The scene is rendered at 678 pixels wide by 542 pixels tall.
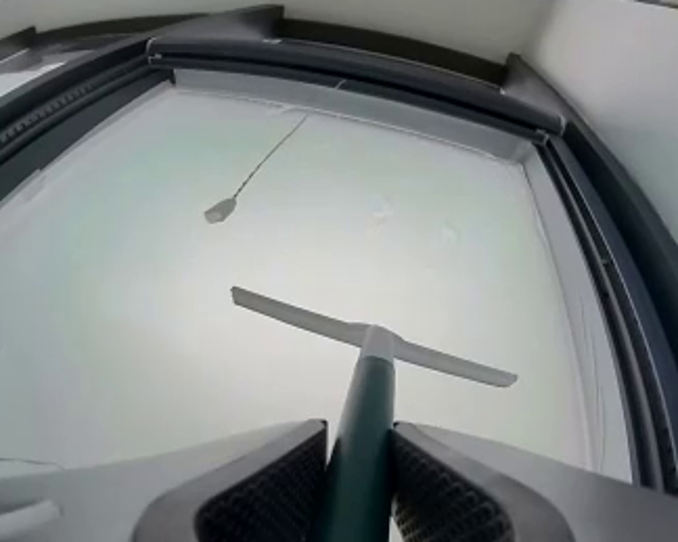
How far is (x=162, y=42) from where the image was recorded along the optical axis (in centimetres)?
50.9

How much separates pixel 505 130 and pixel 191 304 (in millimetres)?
513

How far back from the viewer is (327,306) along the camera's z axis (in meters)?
0.28

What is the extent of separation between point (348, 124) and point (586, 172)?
390mm

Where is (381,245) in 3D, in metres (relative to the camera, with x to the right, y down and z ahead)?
(0.046, -0.027, 0.337)

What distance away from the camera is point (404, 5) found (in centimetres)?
88.6

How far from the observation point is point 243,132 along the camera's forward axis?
47.6 cm

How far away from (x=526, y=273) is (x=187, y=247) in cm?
37.3

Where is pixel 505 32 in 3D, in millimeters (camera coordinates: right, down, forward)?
(548, -819, 843)

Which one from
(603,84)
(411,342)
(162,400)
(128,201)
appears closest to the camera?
(162,400)

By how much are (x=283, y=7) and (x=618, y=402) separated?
141.8cm

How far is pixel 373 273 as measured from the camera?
31.1 centimetres

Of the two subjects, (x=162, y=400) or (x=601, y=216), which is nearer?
(x=162, y=400)

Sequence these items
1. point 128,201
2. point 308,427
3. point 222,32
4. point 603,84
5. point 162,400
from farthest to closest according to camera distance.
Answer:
1. point 222,32
2. point 603,84
3. point 128,201
4. point 162,400
5. point 308,427

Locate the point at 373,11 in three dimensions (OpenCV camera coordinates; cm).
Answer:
(10.4, -91.0, 92.8)

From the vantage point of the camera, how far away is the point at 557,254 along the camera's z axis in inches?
13.52

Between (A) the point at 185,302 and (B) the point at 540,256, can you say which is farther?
(B) the point at 540,256

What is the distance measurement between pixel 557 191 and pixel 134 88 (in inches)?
28.87

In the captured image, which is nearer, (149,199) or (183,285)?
(183,285)

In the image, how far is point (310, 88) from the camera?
0.51 m

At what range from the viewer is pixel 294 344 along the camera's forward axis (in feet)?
0.83

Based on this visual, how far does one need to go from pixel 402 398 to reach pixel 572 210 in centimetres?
31.7

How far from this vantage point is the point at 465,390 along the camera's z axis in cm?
23.8
